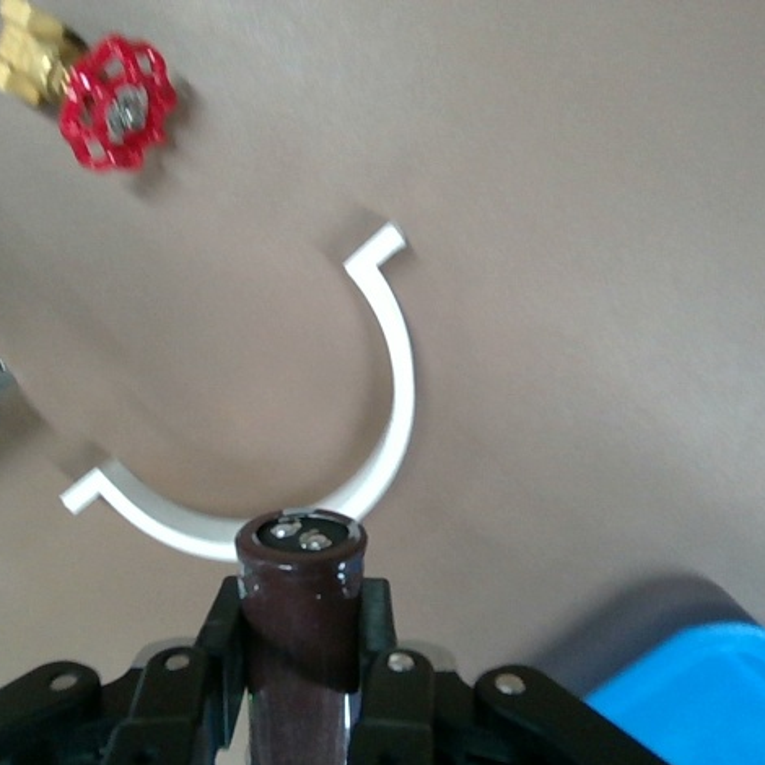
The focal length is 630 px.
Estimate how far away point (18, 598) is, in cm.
34.1
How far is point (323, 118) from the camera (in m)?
0.262
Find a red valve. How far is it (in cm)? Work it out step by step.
Pixel: (119, 98)
Opposite edges: (102, 167), (135, 41)
Size in pixels = sqrt((135 - 102)**2 + (167 - 41)**2) = 130 px
Actual size ~ 4.7 cm
Depth = focal length * actual size / size in pixels = 630 * 4.7 / 130 = 22.8 cm
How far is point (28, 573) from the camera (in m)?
0.336
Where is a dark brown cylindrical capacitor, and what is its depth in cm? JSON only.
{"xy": [300, 557], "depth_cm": 13.1}
